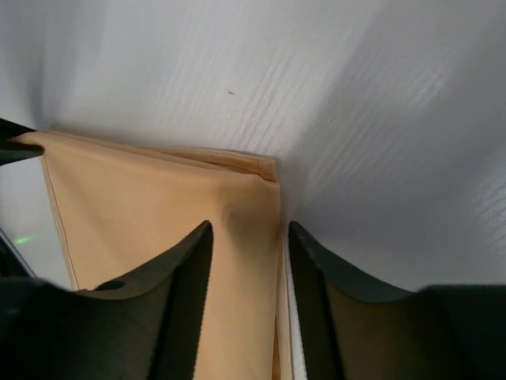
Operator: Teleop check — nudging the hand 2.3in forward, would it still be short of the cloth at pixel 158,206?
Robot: no
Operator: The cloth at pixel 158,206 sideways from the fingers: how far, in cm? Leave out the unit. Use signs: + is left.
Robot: +5.6
